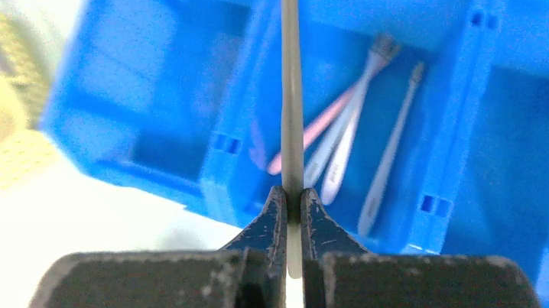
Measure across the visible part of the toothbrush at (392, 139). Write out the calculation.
Real span ≈ 18.1 cm
Edge pixels: (361, 236), (418, 63)
Apparent span = √((418 − 361)² + (236 − 63)²) = 182 px
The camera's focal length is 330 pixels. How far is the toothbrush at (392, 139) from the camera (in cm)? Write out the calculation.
Distance = focal length × real span ÷ apparent span = 330 × 18.1 ÷ 182 = 32.8 cm
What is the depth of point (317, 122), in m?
0.330
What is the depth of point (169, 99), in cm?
36.1
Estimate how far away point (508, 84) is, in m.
0.321
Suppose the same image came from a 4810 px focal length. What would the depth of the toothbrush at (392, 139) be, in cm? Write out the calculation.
Distance = focal length × real span ÷ apparent span = 4810 × 18.1 ÷ 182 = 478.4 cm
